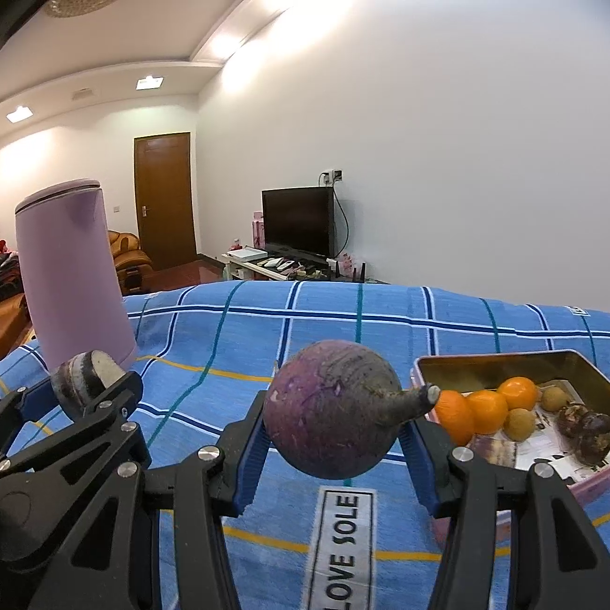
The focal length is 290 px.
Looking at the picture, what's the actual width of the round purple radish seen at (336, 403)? roughly 4.5 cm
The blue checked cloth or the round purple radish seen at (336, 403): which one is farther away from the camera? the blue checked cloth
